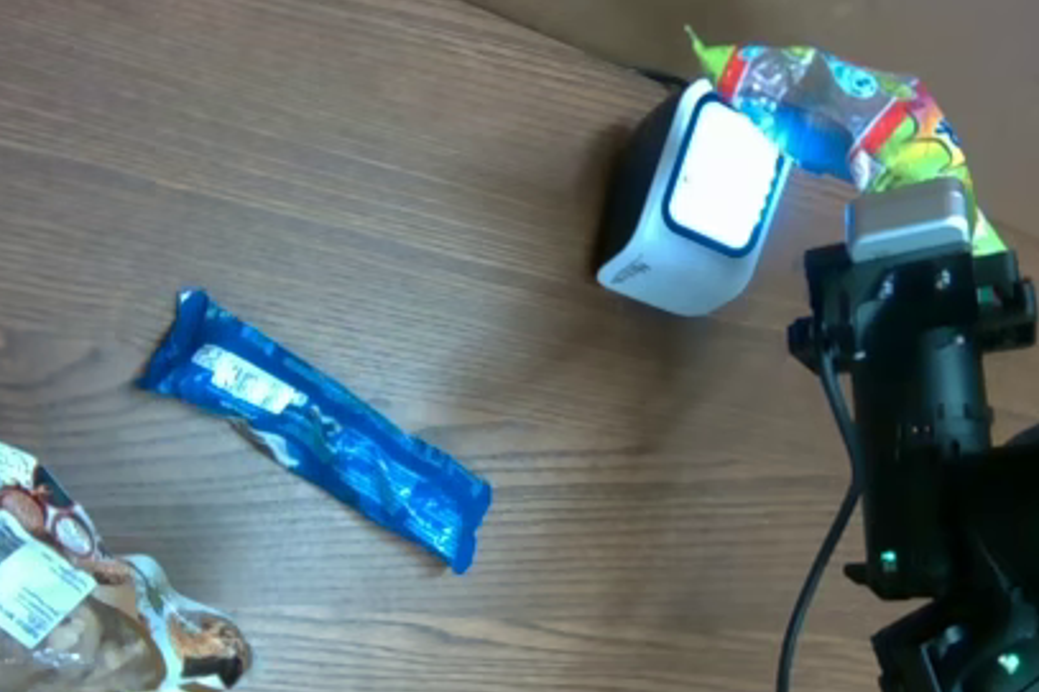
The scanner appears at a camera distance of four hundred ninety-six millimetres.
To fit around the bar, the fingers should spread fifty-one millimetres.
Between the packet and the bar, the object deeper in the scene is the bar.
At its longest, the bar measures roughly one hundred eighty-eight millimetres.
